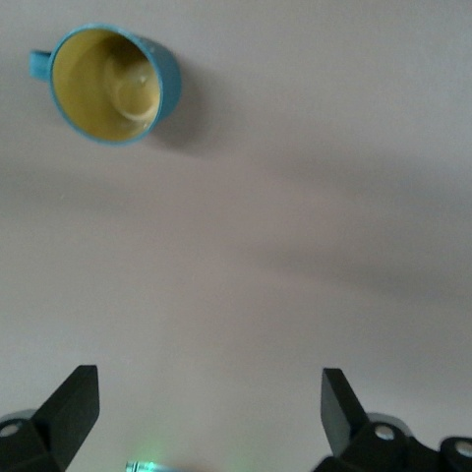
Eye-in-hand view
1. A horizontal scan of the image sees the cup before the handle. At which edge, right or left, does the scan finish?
left
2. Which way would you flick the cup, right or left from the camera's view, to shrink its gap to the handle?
left
